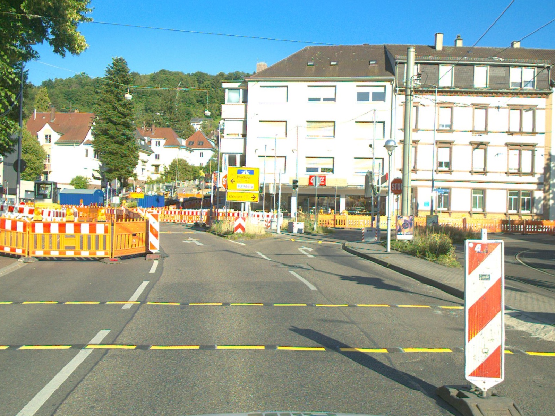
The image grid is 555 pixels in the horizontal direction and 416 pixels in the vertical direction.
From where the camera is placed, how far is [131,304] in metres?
8.66

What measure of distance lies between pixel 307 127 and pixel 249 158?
570 cm

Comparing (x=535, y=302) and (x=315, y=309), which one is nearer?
(x=315, y=309)

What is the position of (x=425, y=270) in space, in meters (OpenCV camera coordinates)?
(3.57, 1.44, 13.63)

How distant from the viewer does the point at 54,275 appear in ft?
39.4

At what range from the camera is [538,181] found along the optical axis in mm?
47992

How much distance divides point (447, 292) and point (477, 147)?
4032cm

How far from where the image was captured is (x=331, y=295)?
9.98 metres

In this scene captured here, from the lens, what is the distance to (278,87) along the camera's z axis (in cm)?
4973

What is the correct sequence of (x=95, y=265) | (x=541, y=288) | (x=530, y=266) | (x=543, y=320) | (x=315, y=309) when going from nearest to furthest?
(x=543, y=320) < (x=315, y=309) < (x=541, y=288) < (x=95, y=265) < (x=530, y=266)

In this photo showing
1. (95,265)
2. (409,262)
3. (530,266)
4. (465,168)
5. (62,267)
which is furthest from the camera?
(465,168)

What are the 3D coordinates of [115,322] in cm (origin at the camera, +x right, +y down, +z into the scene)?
(-210, 142, 722)

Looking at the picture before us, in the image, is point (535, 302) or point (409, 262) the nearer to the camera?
point (535, 302)

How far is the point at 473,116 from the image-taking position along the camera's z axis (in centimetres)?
4819

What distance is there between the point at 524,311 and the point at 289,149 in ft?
136

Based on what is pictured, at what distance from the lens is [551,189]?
4819 cm

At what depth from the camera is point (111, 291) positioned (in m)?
9.89

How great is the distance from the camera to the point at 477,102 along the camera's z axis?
48183 millimetres

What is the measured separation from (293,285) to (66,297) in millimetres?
4191

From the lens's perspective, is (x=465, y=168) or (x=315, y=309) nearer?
(x=315, y=309)

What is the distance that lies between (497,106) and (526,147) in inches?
161

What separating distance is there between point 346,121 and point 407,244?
29703 millimetres

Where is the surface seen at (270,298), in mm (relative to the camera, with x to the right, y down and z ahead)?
(-124, 1455, 9464)
